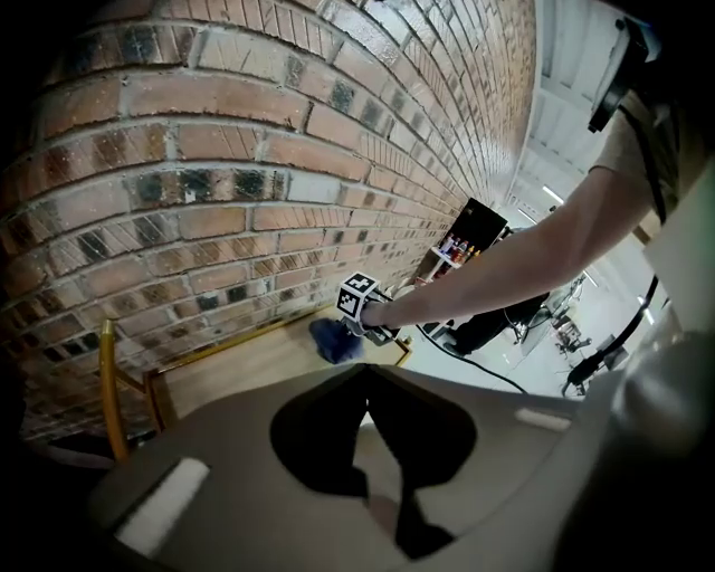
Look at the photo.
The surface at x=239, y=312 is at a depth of 14 inches.
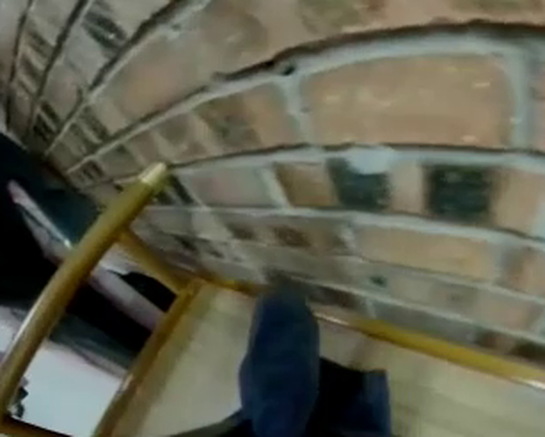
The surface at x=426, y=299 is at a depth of 9 inches.
